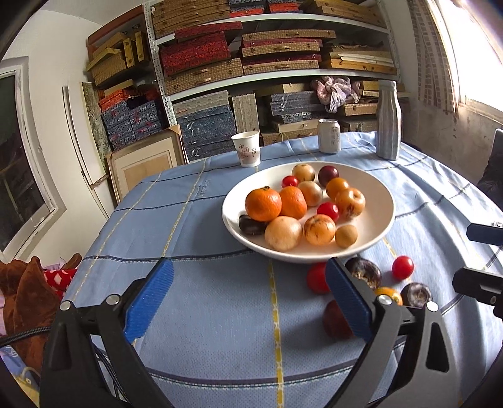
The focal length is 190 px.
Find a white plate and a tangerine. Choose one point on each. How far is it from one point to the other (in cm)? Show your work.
White plate: pixel (376, 220), depth ≈ 22.1 cm
Tangerine: pixel (262, 203), depth ≈ 22.0 cm
Difference in the image plane ≈ 15.9 cm
Depth difference = 22.1 - 22.0 = 0.1 cm
Straight-line distance = √(difference in the image plane² + depth difference²) = √(15.9² + 0.1²) = 15.9 cm
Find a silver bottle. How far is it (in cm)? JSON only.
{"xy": [388, 136], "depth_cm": 37.5}
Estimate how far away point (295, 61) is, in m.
1.005
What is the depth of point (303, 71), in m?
1.049
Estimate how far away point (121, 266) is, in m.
0.255
